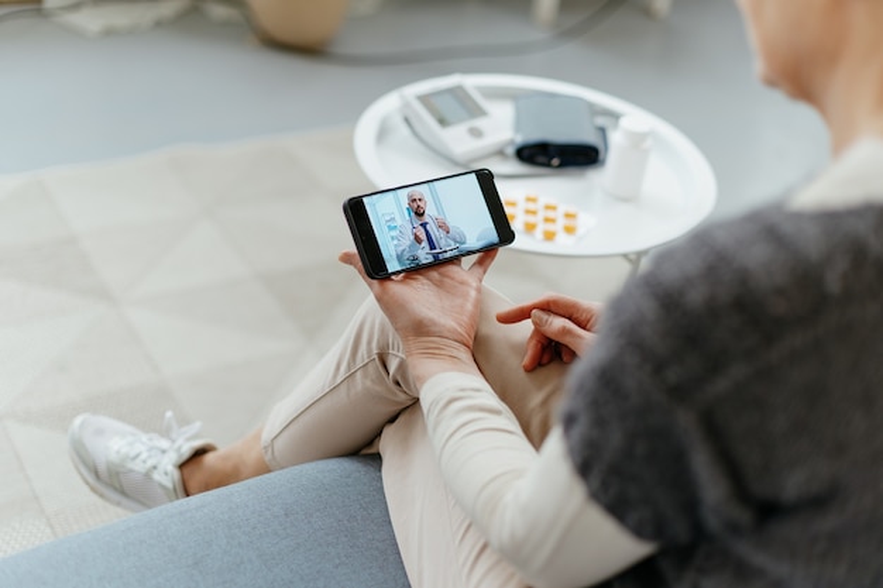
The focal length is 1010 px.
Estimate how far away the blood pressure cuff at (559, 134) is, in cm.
159.0
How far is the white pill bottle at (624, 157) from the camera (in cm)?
152.1
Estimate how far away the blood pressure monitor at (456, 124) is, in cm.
161.9
